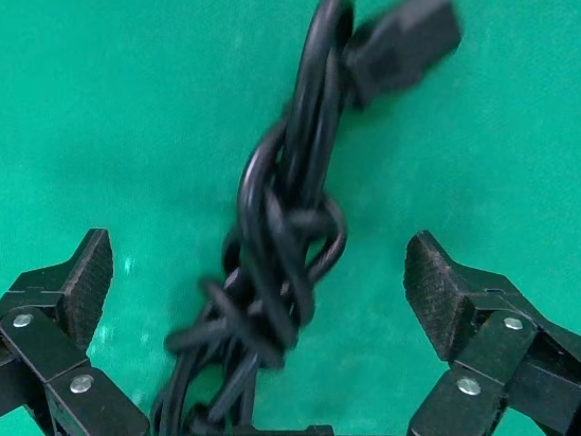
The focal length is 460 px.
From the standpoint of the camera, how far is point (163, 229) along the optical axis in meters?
0.163

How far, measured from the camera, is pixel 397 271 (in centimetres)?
17.8

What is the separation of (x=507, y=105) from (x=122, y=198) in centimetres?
13.4

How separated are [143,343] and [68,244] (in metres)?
0.049

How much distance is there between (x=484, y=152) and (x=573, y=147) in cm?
2.9

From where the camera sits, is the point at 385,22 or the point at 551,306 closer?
the point at 385,22

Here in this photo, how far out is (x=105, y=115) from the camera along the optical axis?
0.490 ft

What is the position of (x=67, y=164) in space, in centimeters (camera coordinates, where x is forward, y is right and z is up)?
(15.3, -7.8, 1.9)

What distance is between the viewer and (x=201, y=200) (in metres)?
0.162

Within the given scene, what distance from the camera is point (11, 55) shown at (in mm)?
141

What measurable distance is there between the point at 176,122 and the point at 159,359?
9.6cm

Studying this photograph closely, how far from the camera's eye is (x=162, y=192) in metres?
0.159

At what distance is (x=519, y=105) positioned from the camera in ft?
0.533

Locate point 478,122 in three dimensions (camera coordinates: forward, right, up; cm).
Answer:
(16.3, 6.2, 3.2)

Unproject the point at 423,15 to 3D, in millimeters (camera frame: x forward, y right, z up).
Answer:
(134, 36, 56)

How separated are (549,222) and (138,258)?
149mm

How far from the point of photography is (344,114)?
0.516ft

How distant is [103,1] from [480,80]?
4.90 inches

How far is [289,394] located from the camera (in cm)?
19.1
